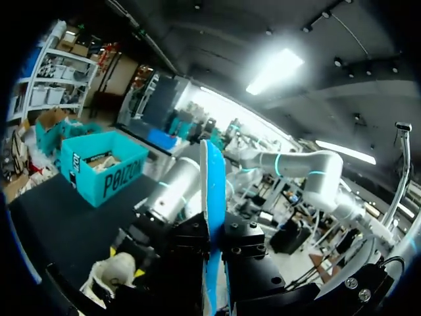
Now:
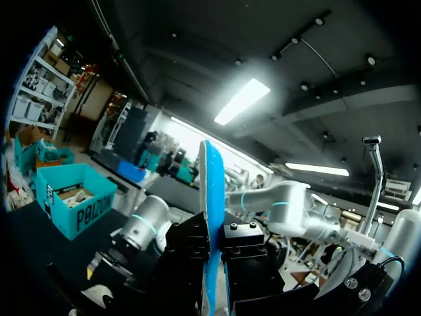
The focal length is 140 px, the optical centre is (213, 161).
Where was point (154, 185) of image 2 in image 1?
[184, 153]
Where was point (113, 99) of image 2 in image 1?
[139, 72]
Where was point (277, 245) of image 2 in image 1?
[299, 223]
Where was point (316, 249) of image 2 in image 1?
[333, 237]
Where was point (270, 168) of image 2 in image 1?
[300, 144]
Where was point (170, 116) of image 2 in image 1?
[200, 86]
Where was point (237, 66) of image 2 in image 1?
[268, 36]
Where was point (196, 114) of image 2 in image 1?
[226, 83]
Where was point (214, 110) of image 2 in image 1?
[245, 79]
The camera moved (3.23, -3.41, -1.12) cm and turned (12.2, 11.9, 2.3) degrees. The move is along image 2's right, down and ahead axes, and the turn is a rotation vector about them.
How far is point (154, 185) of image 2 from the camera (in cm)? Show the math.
Same point in image 1: (184, 153)
Lens distortion: too large to triangulate
Depth by eye ≈ 159.0 cm
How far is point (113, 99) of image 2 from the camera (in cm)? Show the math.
Same point in image 1: (139, 72)
Lens distortion: too large to triangulate
Depth by eye ≈ 319.7 cm
